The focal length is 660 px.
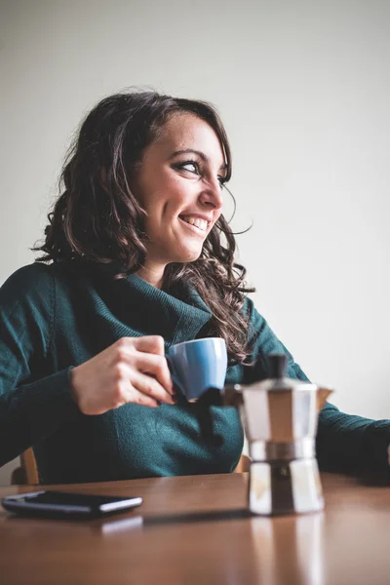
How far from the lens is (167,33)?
2375 millimetres

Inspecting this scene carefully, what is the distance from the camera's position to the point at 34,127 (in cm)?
229

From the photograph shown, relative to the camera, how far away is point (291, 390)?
2.43 ft

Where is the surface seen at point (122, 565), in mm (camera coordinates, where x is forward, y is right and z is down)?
(589, -65, 243)

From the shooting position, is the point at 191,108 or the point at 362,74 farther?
the point at 362,74

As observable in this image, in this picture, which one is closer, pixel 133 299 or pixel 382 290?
pixel 133 299

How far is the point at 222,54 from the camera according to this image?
2402 mm

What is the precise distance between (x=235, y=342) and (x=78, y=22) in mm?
1450

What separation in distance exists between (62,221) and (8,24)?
44.6 inches

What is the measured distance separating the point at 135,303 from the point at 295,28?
1509mm

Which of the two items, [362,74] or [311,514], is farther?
[362,74]

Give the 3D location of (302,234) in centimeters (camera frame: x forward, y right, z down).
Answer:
(238, 39, -21)

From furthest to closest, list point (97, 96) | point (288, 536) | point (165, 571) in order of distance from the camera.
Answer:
point (97, 96) > point (288, 536) > point (165, 571)

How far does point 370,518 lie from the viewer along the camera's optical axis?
76 centimetres

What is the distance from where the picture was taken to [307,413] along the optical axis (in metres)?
0.77

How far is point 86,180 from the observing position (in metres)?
1.58

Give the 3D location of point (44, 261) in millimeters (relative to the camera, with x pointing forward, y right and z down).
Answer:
(1605, -366, -75)

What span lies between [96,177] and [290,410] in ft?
3.19

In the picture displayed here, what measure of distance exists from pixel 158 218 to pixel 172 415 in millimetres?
450

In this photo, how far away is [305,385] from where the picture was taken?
742 millimetres

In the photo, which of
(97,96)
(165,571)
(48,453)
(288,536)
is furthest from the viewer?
(97,96)

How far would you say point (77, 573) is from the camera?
0.57 m

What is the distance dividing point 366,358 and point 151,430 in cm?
126
